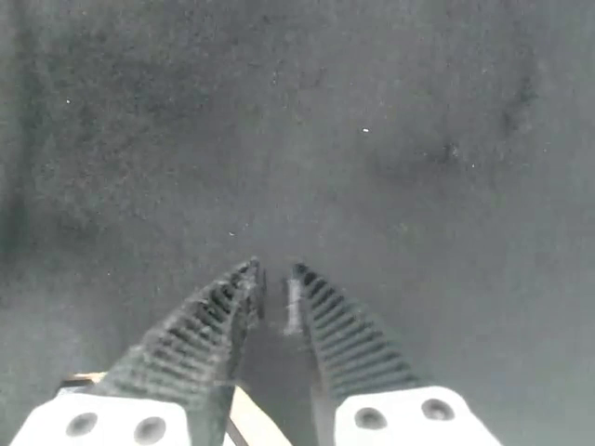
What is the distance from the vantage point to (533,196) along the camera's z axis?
0.781ft

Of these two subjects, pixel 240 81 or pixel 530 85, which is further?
pixel 530 85

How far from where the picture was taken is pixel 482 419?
25.0 centimetres

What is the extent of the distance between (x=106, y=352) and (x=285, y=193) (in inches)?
4.63

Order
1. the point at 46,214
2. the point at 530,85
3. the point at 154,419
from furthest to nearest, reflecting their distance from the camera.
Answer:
the point at 530,85 → the point at 46,214 → the point at 154,419

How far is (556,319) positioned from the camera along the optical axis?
0.825 ft

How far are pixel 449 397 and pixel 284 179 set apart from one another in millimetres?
148

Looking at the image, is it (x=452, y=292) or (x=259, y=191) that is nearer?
(x=259, y=191)

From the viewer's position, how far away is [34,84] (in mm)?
187

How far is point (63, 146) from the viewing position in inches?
7.56

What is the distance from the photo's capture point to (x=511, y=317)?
9.69 inches

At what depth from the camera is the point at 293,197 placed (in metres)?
0.214

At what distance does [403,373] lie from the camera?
84mm

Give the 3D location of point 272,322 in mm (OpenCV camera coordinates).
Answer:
(-10, 55, 221)

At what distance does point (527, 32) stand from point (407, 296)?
0.154m

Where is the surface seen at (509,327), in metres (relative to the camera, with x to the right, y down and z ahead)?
(0.126, 0.064, 0.247)

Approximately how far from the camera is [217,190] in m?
0.206

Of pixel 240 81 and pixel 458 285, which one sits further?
pixel 458 285

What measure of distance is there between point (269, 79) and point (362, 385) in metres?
0.158

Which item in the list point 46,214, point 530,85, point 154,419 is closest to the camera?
point 154,419

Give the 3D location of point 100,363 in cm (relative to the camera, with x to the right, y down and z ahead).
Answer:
(-9.4, 7.2, 20.8)

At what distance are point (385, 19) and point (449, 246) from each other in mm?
123

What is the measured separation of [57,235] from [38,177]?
0.090ft
